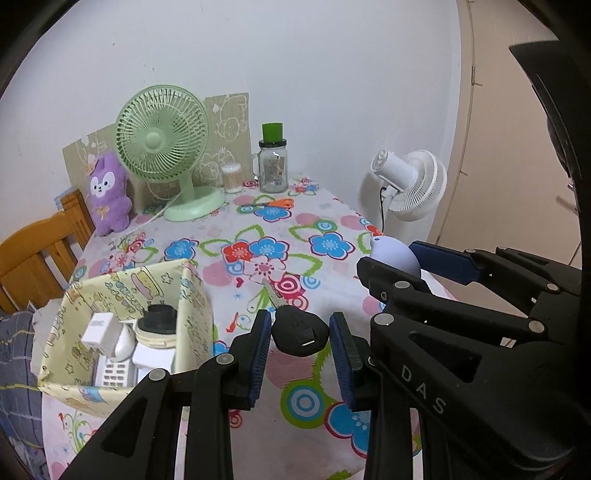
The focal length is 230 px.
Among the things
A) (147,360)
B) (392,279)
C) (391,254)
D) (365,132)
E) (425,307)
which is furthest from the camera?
(365,132)

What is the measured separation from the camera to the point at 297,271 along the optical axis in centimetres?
35.7

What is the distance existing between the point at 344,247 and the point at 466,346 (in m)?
0.360

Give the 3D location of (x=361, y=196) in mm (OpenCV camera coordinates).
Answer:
(269, -264, 916)

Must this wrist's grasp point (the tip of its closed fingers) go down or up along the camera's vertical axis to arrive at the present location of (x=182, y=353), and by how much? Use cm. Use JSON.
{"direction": "down", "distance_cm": 3.8}

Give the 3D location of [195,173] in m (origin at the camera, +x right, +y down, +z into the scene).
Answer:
(-0.305, -0.252, 0.596)

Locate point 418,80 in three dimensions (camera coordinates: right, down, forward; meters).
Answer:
(0.513, -0.759, 0.638)

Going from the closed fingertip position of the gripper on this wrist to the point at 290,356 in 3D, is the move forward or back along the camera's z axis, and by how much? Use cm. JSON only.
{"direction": "forward", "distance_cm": 11.6}

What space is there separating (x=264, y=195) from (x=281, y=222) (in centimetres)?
15.6

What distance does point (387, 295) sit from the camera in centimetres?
10.0

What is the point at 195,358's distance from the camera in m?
0.165

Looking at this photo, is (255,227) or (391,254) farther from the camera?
(255,227)

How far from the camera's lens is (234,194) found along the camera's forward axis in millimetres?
599

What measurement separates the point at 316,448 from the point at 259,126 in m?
0.732

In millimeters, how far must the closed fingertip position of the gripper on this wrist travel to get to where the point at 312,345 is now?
23

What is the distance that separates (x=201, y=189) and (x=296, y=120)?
1.179 ft

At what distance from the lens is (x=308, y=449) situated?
162 millimetres

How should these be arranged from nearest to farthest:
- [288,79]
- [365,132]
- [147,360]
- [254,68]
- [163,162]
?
[147,360], [163,162], [254,68], [288,79], [365,132]

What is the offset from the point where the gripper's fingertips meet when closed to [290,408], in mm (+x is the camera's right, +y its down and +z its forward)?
(-8, 120, 66)

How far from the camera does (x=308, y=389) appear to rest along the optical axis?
0.214 metres

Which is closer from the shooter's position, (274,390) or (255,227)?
(274,390)

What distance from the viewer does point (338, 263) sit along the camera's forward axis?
0.373m

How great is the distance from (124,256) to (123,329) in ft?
0.853

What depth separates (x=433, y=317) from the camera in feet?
0.231

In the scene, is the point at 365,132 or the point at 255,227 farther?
the point at 365,132

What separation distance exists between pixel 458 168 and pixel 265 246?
1.142m

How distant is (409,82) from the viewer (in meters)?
0.639
